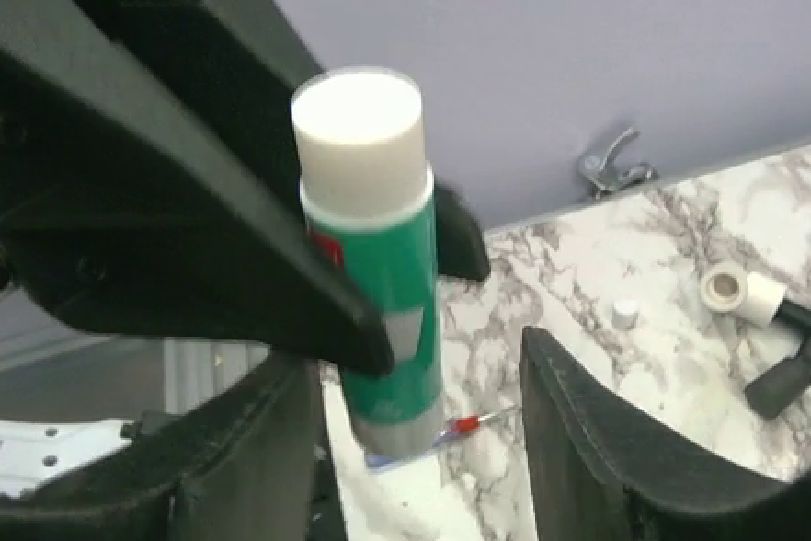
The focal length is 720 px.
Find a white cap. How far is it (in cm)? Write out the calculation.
Position in the image: (355, 115)
Endpoints: (353, 68), (366, 218)
Apparent size = √((366 - 353)² + (218 - 68)²) = 151 px
Physical size ≈ 2.1 cm
Distance = focal length · physical size / apparent size = 720 · 2.1 / 151 = 10.0 cm
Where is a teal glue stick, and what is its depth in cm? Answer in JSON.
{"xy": [366, 183], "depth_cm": 9.7}
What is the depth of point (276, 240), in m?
0.106
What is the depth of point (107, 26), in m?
0.124
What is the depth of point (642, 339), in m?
0.566
